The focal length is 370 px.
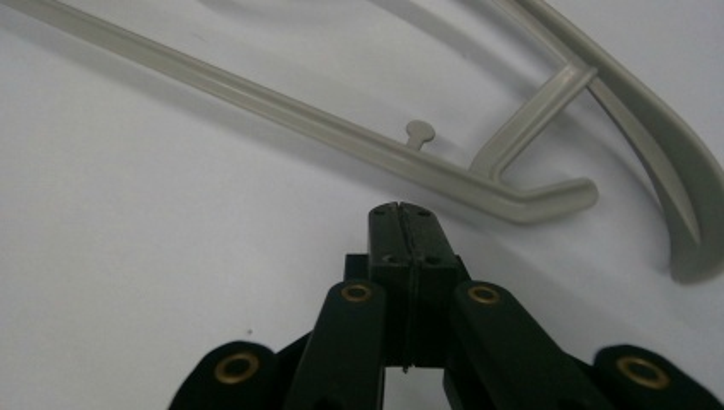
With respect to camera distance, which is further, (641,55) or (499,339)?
(641,55)

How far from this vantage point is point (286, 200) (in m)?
0.143

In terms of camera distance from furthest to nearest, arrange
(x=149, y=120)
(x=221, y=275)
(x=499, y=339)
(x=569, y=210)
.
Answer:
(x=149, y=120)
(x=221, y=275)
(x=569, y=210)
(x=499, y=339)

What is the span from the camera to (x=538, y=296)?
11.2cm

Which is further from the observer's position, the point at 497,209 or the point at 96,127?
the point at 96,127

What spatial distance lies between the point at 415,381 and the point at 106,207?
137mm

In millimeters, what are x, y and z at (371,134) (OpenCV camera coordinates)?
(4, -27, 141)

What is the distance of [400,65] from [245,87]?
0.217 feet

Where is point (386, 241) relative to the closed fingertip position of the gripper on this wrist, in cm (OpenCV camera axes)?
(-0.3, 0.0, -2.7)

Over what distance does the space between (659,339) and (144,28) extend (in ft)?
0.799

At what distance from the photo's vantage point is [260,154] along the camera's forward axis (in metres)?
0.150

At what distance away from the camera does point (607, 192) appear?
0.129 metres

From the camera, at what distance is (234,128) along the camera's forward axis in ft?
0.509

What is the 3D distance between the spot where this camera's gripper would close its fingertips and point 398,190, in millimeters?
26

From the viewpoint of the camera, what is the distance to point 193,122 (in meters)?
0.158

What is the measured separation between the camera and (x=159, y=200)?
149 mm

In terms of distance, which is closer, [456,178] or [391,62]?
[456,178]

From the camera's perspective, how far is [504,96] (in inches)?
5.74

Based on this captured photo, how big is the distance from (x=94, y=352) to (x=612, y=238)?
0.189 meters

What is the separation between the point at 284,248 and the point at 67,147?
0.111m

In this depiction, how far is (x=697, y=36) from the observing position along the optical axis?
142 millimetres

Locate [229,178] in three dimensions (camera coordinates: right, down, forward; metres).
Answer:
(-0.053, -0.011, 0.149)

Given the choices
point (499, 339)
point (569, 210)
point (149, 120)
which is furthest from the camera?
point (149, 120)

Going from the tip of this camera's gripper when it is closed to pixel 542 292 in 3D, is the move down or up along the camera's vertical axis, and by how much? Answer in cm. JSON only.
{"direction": "down", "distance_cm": 1.9}

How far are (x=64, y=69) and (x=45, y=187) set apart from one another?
0.060 meters

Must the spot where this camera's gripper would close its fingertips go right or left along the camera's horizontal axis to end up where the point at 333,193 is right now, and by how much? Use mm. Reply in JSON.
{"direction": "left", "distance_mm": 19}

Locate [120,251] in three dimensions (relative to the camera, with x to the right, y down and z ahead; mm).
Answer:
(-94, 18, 144)
